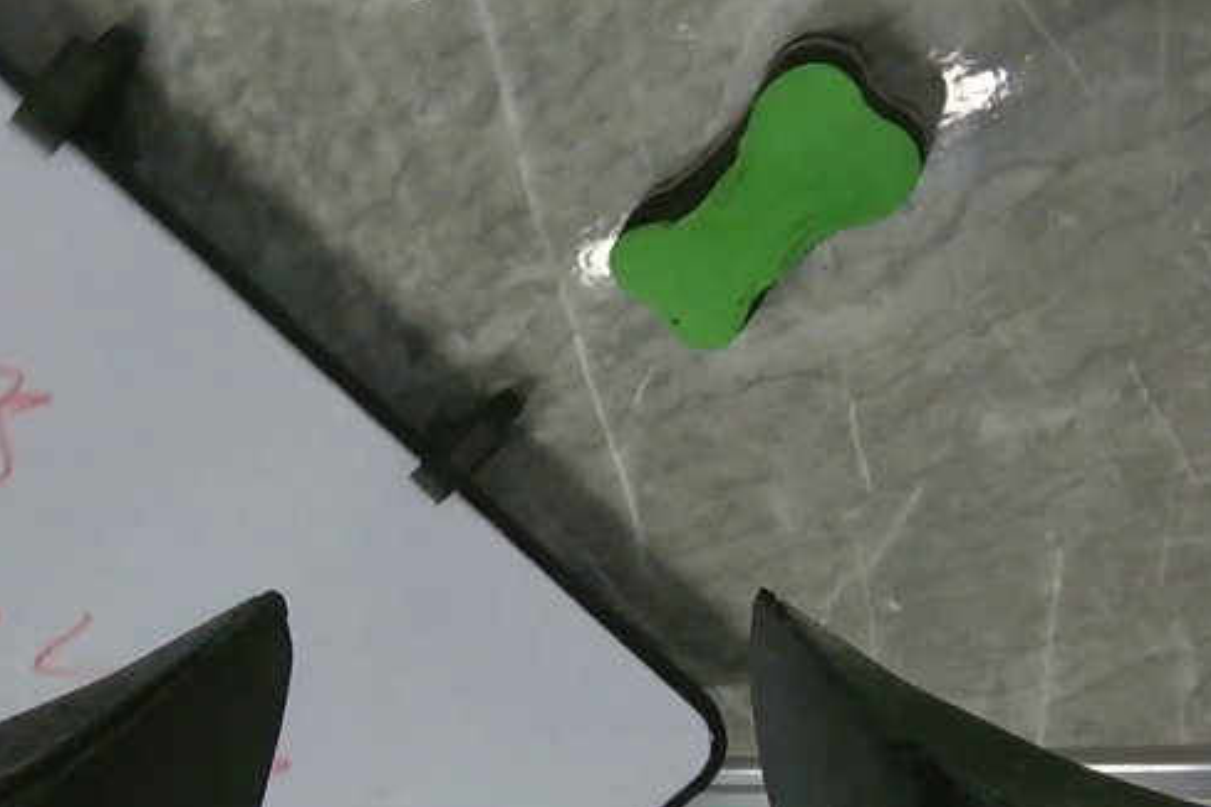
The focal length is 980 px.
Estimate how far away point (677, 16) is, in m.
0.20
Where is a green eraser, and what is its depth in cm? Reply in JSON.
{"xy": [823, 154], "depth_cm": 19.3}
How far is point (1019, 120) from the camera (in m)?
0.19
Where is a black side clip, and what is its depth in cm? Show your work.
Pixel: (75, 92)
Edge pixels: (37, 140), (127, 28)
Span in the image = sqrt((127 - 37)^2 + (140 - 28)^2) = 144 px
Real span: about 3.9 cm
Distance from the camera = focal length * real span / span in the image = 980 * 3.9 / 144 = 26.5 cm
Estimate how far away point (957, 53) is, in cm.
18.8
